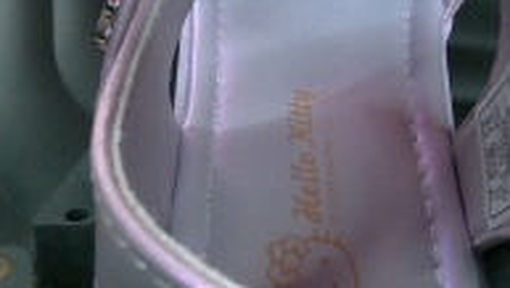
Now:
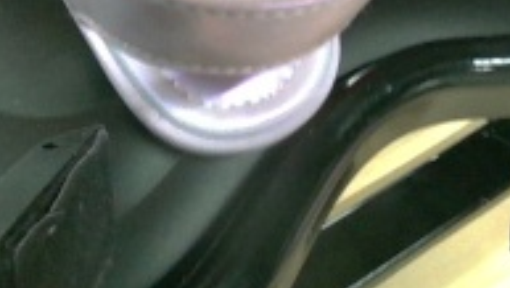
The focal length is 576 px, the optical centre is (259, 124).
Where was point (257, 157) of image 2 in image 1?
hidden
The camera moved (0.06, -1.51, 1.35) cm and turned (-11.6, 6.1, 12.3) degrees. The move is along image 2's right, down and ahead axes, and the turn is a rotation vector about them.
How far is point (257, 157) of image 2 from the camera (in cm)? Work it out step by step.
In image 1: hidden, so can't triangulate
Estimated depth ≈ 13.0 cm
